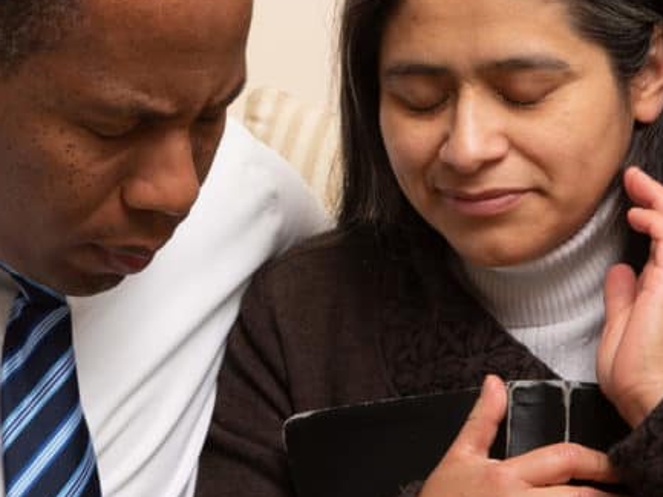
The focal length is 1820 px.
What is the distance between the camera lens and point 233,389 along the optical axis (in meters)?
1.64

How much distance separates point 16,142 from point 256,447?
405 millimetres

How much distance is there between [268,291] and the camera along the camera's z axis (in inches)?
65.8

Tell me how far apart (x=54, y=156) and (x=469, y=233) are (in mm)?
381

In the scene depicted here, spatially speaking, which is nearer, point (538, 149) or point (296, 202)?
point (538, 149)

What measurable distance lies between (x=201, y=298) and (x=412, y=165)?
0.80 feet

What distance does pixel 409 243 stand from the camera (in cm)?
167

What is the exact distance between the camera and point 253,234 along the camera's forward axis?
1.71m

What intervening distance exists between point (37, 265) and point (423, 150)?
334 mm

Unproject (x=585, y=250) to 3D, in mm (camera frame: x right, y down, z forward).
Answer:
(218, 1, 1578)

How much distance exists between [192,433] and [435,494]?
0.28 m

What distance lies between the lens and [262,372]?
163cm

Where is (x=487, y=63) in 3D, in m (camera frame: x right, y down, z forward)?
(0.13, -0.15, 1.46)

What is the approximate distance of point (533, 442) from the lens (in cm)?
146

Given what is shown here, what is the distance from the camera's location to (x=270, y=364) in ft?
5.37

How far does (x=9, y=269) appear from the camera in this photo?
1.44 metres

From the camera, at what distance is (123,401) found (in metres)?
1.55

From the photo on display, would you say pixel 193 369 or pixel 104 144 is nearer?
pixel 104 144

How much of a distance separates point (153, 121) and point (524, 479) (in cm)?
40

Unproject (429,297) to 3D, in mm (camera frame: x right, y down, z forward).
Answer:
(87, 43, 1626)

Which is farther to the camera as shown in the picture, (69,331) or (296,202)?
(296,202)
